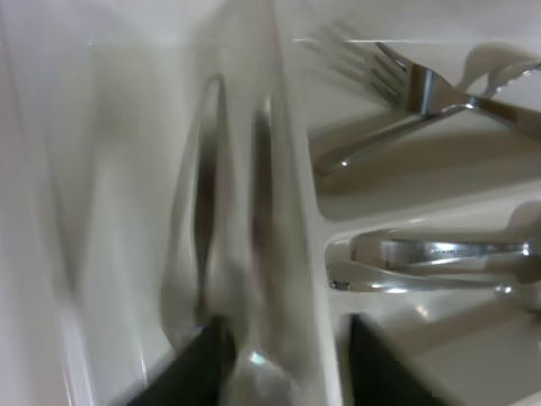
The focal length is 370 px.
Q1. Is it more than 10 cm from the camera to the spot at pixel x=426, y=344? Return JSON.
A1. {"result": true}

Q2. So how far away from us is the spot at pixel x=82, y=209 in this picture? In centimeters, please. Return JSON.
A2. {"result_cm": 15.5}

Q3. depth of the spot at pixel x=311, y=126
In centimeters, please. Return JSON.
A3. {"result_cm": 18.3}

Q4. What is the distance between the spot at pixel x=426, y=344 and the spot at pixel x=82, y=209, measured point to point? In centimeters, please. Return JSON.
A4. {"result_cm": 19.3}

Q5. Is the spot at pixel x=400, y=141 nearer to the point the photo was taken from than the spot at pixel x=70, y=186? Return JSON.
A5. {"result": false}

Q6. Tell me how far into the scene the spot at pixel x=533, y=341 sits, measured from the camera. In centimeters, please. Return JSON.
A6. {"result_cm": 20.9}

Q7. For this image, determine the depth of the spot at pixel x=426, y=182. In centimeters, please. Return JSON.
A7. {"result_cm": 19.9}

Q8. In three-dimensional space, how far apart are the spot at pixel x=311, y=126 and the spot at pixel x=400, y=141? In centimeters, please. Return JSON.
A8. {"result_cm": 5.5}

